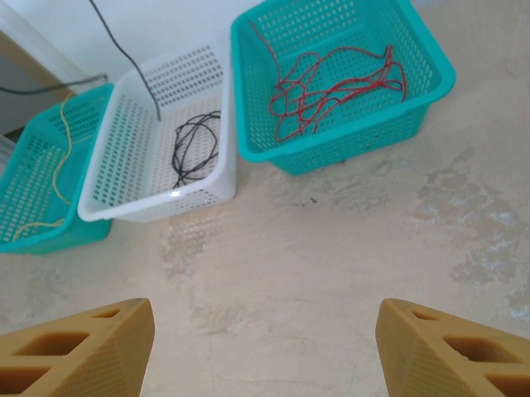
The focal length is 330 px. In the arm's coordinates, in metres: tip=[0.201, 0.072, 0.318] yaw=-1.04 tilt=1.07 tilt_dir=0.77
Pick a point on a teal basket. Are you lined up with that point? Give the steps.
Teal basket: at (373, 121)
Where the gripper would land if it went straight down: (387, 374)
Offset right in the image ≈ 0.040 m, ignoring height (the point only appears left of the landing spot because of the viewpoint)
Offset up in the image ≈ 0.242 m
Image right, in the arm's axes = (cos(yaw), sin(yaw)) = (cos(-1.04), sin(-1.04)) = (0.506, -0.862)
Image up, in the arm's axes = (-sin(yaw), cos(yaw)) = (0.862, 0.506)
Move = offset right * image right + offset up * image up = 0.040 * (0.506, -0.862) + 0.242 * (0.862, 0.506) = (0.229, 0.088) m
Target = tip + move = (0.201, 0.072) + (0.229, 0.088) = (0.430, 0.160) m
Distance to move = sqrt(0.229^2 + 0.088^2) = 0.245 m
Lined up (within 0.02 m)? 0.245 >= 0.02, so no
